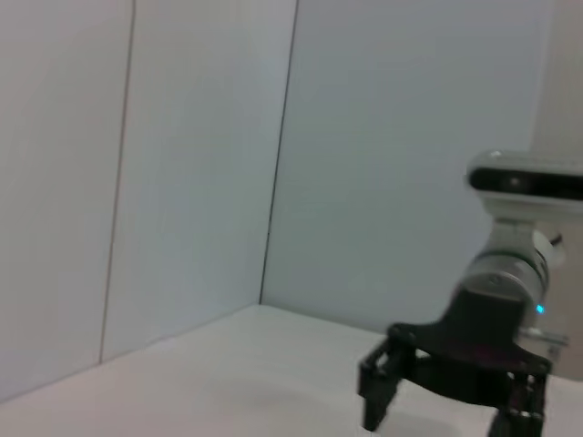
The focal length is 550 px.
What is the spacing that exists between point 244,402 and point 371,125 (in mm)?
499

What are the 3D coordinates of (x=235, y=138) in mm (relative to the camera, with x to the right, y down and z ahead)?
(-72, -121, 809)

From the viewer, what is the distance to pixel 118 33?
0.56m

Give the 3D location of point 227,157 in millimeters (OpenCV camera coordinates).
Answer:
(-83, -92, 795)

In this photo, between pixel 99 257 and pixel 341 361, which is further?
pixel 341 361

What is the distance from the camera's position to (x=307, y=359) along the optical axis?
0.73 m

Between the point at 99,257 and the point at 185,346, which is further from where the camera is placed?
the point at 185,346

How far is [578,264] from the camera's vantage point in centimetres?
144.7

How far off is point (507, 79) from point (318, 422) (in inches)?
22.16

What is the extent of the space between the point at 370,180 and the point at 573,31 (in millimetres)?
1037

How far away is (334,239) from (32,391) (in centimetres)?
51.9

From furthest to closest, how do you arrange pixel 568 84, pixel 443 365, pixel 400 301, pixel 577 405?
pixel 568 84, pixel 400 301, pixel 577 405, pixel 443 365

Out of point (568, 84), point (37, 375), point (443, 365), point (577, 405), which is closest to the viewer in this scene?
point (443, 365)

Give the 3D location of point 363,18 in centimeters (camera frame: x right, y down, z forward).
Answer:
(12.4, -32.4, 89.2)

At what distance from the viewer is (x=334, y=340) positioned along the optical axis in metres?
0.82

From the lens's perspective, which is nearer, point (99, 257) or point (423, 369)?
point (423, 369)

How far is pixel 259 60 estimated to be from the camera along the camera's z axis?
0.84 meters

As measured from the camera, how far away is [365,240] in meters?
0.90

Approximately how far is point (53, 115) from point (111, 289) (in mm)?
207

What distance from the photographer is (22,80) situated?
1.533 ft

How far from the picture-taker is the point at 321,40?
36.26 inches

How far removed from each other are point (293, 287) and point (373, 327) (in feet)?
0.49

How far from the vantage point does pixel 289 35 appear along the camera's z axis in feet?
3.02
